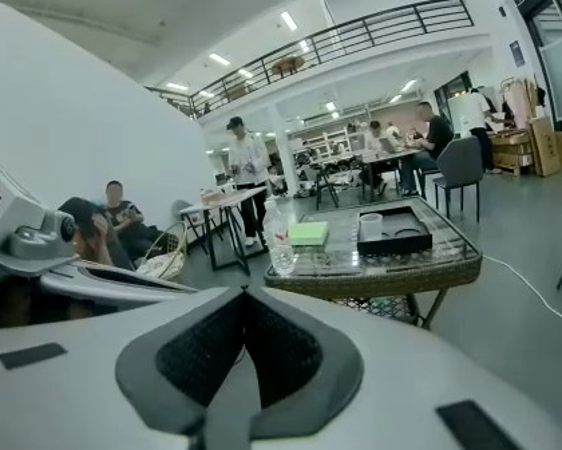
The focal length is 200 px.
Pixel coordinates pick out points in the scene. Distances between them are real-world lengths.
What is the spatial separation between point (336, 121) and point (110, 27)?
243.97 inches

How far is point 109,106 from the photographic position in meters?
1.621

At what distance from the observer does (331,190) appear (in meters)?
3.421

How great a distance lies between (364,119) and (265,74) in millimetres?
2715

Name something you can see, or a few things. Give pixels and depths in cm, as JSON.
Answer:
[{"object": "cup", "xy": [372, 221], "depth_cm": 61.9}]

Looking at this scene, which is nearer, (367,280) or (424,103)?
(367,280)

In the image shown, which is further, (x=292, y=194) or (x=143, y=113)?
(x=292, y=194)

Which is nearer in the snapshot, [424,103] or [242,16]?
[424,103]

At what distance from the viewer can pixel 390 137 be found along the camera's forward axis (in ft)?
7.671

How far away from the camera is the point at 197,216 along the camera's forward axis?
8.982ft

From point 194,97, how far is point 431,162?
588.7cm

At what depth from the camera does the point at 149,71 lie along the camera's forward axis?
3.954m

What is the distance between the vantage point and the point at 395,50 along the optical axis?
9.799ft

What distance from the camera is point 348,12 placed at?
10.109 feet

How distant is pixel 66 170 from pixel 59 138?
13.49 inches

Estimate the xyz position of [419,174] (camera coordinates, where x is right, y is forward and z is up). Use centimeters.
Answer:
(178.7, 235.7, 56.7)

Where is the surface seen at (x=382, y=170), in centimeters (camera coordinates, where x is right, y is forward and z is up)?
(162.1, 304.8, 80.2)

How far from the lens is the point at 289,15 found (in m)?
3.404
